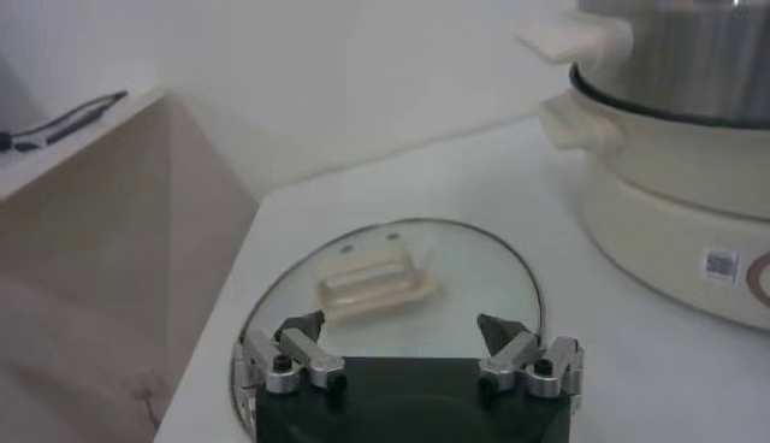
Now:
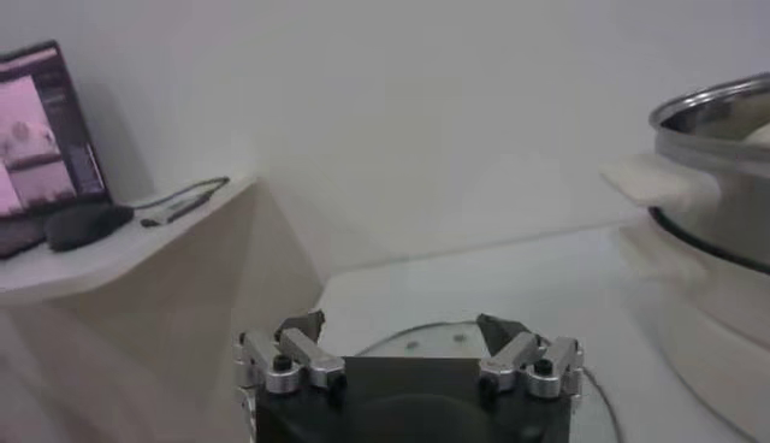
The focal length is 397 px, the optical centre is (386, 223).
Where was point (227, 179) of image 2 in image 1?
[125, 93]
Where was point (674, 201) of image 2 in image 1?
[587, 52]
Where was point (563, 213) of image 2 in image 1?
[498, 105]
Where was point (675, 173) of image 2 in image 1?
[591, 24]
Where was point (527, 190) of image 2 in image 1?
[460, 82]
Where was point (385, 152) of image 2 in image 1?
[304, 50]
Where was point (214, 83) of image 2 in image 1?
out of view
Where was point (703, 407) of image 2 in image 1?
[617, 270]
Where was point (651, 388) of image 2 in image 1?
[573, 260]
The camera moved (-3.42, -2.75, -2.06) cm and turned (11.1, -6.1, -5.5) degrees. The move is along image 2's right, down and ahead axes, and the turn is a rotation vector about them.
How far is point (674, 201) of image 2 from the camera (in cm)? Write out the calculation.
Same point in image 1: (587, 52)
Lens distortion: small
Without the rotation = (587, 52) rotated by (-11.1, 6.1, 5.5) degrees = (642, 151)
Parallax in y = 151 - 201 = -50 px
Pixels from centre = 151 - 223 = -72 px
Depth = (focal length · move down - pixels from centre · move ahead) / parallax = (397 · (-2.75) - (-72) · (-2.06)) / (-50) = (-1091.75 - 148.32) / (-50) = -1240.07 / (-50) = 24.8 cm
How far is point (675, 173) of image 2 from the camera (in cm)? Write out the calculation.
Same point in image 1: (591, 24)
Lens distortion: small
Without the rotation = (591, 24) rotated by (-11.1, 6.1, 5.5) degrees = (645, 125)
Parallax in y = 125 - 173 = -48 px
Pixels from centre = 125 - 223 = -98 px
Depth = (focal length · move down - pixels from centre · move ahead) / parallax = (397 · (-2.75) - (-98) · (-2.06)) / (-48) = (-1091.75 - 201.88) / (-48) = -1293.63 / (-48) = 27.0 cm
